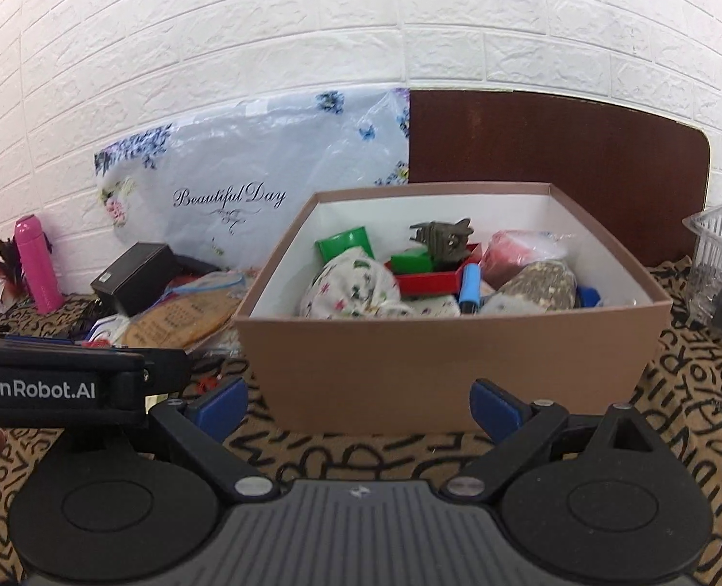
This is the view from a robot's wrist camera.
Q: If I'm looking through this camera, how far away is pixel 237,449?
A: approximately 260 millimetres
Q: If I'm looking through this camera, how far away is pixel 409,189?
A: approximately 423 millimetres
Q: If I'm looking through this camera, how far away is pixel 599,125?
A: approximately 355 millimetres
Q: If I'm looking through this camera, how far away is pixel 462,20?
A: approximately 344 millimetres
